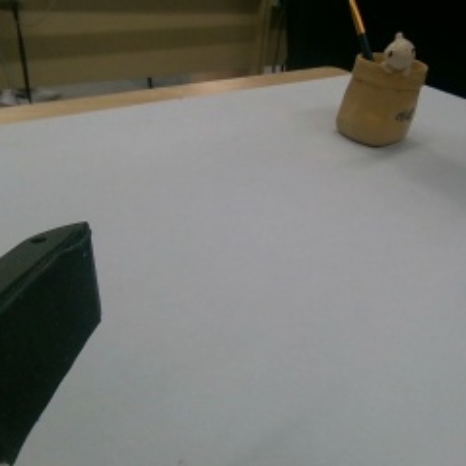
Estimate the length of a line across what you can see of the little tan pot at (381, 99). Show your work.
Real size ≈ 7.1 cm
Opposite edges: (365, 145), (390, 73)
Size in pixels = √((390 − 365)² + (145 − 73)²) = 76 px
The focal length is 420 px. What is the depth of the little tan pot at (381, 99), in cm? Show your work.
Depth = focal length × real size / size in pixels = 420 × 7.1 / 76 = 39.2 cm
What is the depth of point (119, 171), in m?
0.332
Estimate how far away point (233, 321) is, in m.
0.219
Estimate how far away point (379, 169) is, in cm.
39.1
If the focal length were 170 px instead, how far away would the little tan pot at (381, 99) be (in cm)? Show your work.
Depth = focal length × real size / size in pixels = 170 × 7.1 / 76 = 15.9 cm
